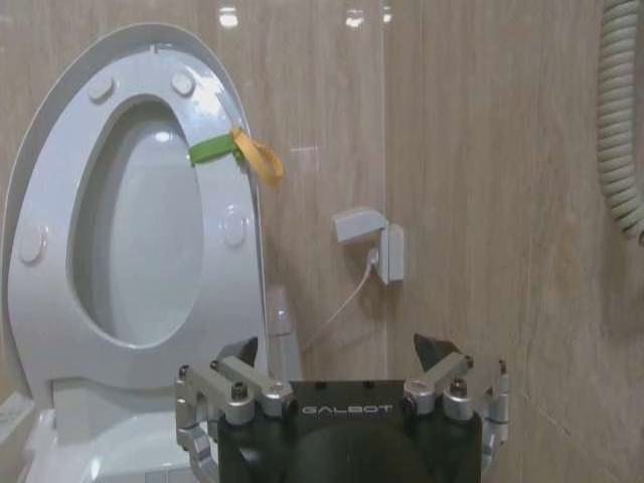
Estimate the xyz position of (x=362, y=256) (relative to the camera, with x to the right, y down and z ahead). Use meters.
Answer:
(0.099, 0.015, 0.912)

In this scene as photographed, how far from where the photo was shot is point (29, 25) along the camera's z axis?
758mm

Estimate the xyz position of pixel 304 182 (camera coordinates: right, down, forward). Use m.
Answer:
(-0.062, -0.134, 0.884)

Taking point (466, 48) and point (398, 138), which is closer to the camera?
point (466, 48)

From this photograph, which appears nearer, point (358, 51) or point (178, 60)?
point (178, 60)

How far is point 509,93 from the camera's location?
393 mm

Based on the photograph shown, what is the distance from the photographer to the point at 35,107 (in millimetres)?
763

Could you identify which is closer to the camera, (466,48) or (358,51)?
(466,48)

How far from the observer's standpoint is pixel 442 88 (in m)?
0.566

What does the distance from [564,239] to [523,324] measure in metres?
0.092

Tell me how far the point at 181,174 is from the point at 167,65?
0.143 meters

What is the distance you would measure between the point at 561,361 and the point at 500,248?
0.126 metres

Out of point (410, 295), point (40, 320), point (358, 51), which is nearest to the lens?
point (40, 320)

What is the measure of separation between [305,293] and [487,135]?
579 mm

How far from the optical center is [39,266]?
0.477 m

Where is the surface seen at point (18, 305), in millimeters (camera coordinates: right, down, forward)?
(-448, 61, 468)

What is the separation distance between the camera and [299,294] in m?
0.904

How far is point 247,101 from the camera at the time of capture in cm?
84.7

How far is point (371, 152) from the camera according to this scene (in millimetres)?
892

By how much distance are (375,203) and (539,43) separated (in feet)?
1.865

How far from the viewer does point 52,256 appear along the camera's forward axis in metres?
0.484

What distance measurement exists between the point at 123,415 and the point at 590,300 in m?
0.612

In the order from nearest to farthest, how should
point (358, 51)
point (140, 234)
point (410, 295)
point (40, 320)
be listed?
1. point (40, 320)
2. point (140, 234)
3. point (410, 295)
4. point (358, 51)
